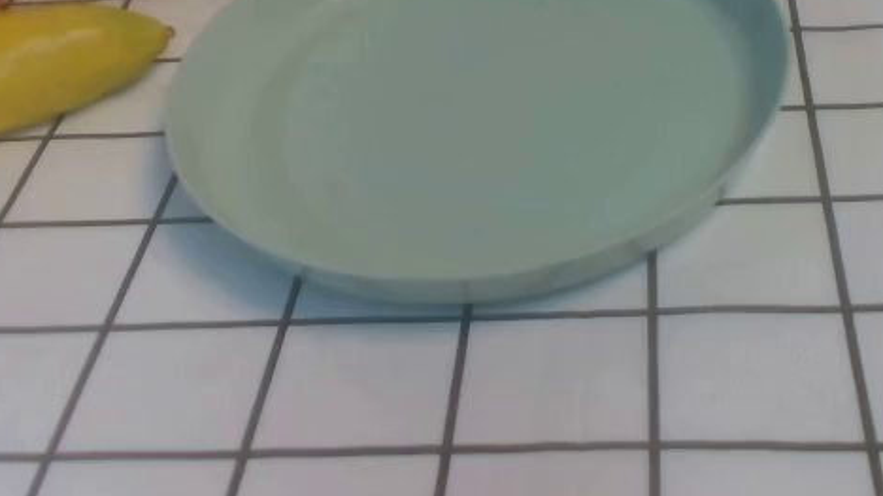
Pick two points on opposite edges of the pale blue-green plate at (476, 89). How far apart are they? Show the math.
True size ≈ 18.8 cm
Edges: (166, 100), (782, 100)
Apparent size = 782 − 166 = 616 px
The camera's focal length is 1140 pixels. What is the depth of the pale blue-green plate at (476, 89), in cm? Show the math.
Distance = focal length × true size / apparent size = 1140 × 18.8 / 616 = 34.8 cm
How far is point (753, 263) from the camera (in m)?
0.308
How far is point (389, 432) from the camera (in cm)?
27.8
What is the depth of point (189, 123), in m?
0.354
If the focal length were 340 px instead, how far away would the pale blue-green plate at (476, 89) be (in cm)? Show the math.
Distance = focal length × true size / apparent size = 340 × 18.8 / 616 = 10.4 cm
